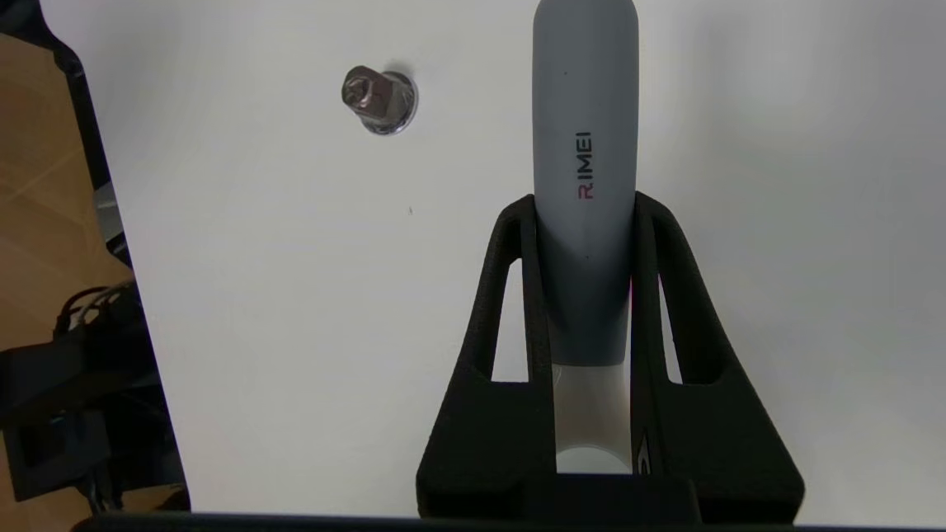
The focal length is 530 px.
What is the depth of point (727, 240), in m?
0.282
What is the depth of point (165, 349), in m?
0.373
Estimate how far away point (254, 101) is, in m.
0.378
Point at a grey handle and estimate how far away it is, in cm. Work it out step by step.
Position in the image: (584, 46)
Edges: (534, 169), (635, 169)
Size in pixels = 635 − 534 = 101 px
Physical size ≈ 2.5 cm
Distance from the camera = focal length × physical size ÷ size in pixels = 530 × 2.5 ÷ 101 = 13.1 cm
